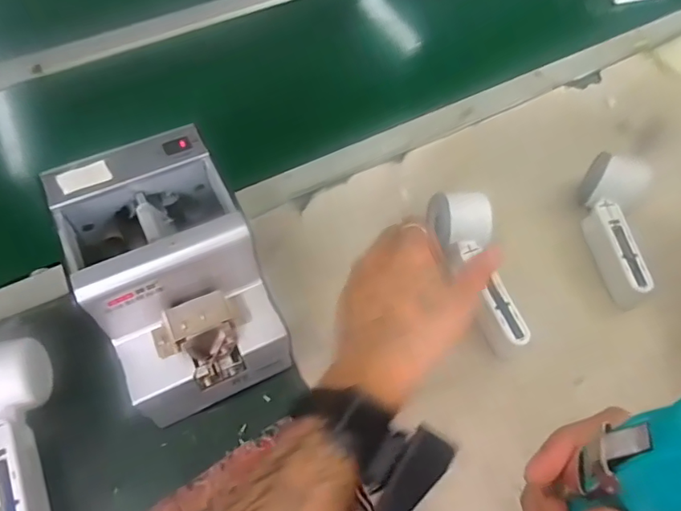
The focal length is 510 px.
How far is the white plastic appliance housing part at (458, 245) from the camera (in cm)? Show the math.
Edge pixels: (448, 192), (524, 346)
Physical size ≈ 16.1 cm
Apparent size = √((524 − 448)² + (346 − 192)²) = 172 px
Distance from the camera = focal length × physical size ÷ apparent size = 510 × 16.1 ÷ 172 = 47.7 cm
